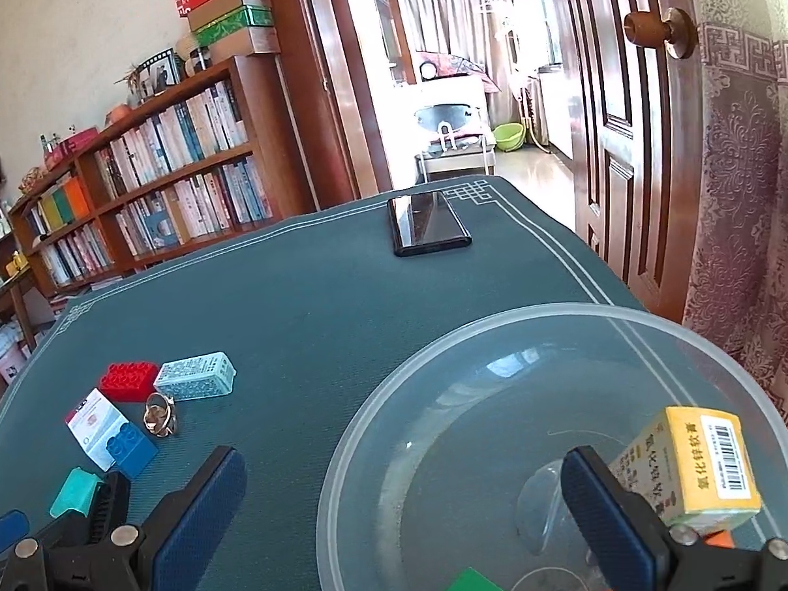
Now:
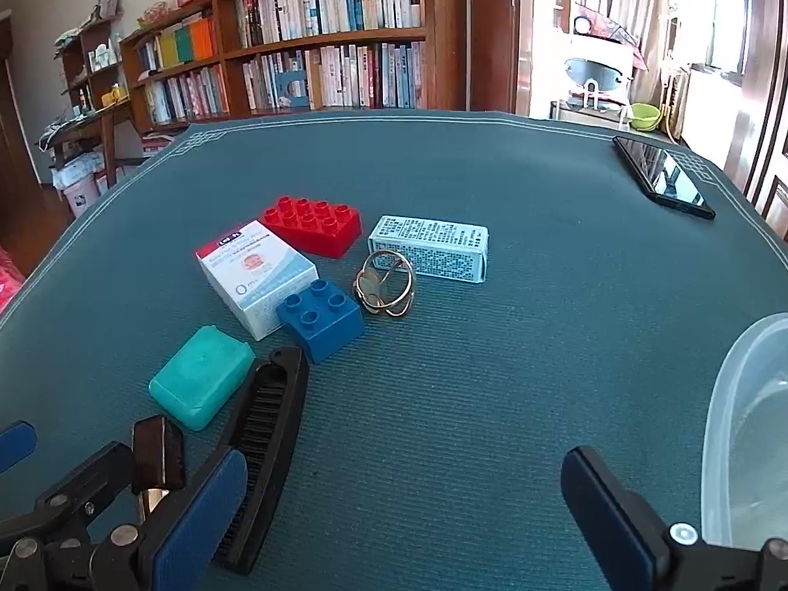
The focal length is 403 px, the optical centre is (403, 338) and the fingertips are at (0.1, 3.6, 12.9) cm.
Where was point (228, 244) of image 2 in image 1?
[80, 410]
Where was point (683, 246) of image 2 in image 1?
[407, 297]
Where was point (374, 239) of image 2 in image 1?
[156, 384]
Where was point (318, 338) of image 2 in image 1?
[124, 462]
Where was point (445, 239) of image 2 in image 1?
[194, 371]
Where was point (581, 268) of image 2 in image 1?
[305, 356]
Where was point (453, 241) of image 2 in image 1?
[198, 371]
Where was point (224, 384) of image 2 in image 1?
[84, 502]
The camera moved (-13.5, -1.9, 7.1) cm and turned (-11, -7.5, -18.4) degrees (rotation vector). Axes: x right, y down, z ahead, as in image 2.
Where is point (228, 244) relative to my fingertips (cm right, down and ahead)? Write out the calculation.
In image 1: (80, 410)
Lens distortion: too large to triangulate
Estimated depth ~ 22.2 cm
Right of the camera ~ -10.5 cm
Down from the camera ~ -5.7 cm
Offset = (right, down, depth) - fingertips = (-10.5, -5.7, 22.2) - (0.1, 3.6, 12.9) = (-10.6, -9.3, 9.3) cm
Would closing now pinch that exact spot? no
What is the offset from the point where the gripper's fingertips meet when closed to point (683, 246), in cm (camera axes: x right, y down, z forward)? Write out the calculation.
In image 1: (407, 297)
Lens distortion: too large to triangulate
Estimated depth ~ 24.6 cm
Right of the camera ~ 21.4 cm
Down from the camera ~ -7.0 cm
Offset = (right, down, depth) - fingertips = (21.4, -7.0, 24.6) - (0.1, 3.6, 12.9) = (21.3, -10.6, 11.7) cm
Would closing now pinch that exact spot? no
